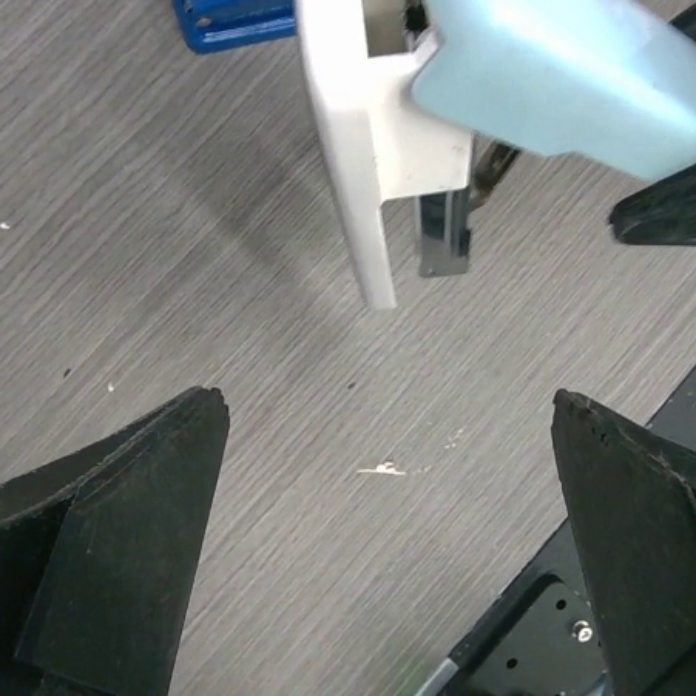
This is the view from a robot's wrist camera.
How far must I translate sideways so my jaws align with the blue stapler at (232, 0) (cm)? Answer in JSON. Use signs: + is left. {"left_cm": 5.3}
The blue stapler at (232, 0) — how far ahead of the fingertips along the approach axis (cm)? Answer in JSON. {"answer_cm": 14.0}
